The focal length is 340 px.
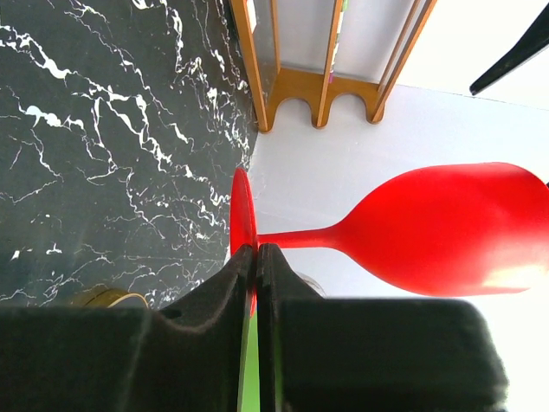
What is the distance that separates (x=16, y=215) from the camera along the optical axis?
0.23 metres

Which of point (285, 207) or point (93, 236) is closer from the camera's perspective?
point (93, 236)

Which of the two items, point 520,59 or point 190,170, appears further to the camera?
point 190,170

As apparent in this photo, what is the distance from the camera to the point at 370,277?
2.708 feet

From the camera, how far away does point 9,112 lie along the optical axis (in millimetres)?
206

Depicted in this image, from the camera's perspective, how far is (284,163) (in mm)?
874

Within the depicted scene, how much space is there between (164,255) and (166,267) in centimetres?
2.4

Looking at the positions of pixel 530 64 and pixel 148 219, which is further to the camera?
pixel 530 64

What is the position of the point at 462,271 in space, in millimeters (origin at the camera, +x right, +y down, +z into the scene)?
(96, 33, 171)

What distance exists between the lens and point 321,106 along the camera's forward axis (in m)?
0.77

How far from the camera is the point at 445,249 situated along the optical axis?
0.17 m

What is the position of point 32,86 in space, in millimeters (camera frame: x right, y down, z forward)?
(-155, -77, 217)

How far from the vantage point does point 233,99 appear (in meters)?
0.61

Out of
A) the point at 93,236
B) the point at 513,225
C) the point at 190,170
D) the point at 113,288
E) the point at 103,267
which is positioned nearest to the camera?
the point at 513,225

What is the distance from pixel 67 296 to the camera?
29.3 centimetres

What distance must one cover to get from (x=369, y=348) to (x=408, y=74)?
0.92 m

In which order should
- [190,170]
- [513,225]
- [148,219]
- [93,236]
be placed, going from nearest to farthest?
[513,225]
[93,236]
[148,219]
[190,170]

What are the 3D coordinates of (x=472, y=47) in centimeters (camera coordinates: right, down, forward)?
(40.5, -32.6, 69.3)

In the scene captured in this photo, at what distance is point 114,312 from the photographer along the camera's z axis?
33mm

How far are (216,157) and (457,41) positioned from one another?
544mm

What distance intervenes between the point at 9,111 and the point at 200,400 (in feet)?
0.75

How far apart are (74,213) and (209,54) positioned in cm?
29.9

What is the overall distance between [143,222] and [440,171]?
32.2 cm
